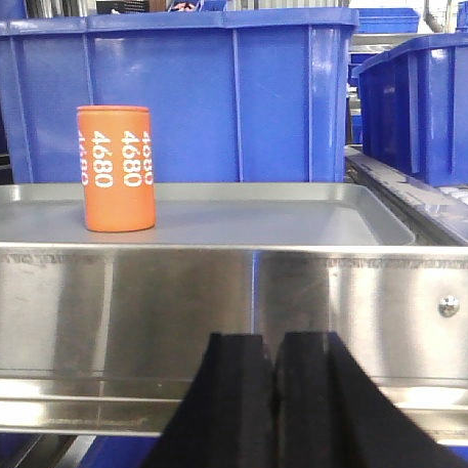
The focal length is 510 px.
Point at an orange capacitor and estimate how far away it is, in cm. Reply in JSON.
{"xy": [118, 169], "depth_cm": 32.8}
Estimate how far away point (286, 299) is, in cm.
23.4
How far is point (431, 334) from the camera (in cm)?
22.9
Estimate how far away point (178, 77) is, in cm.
46.6
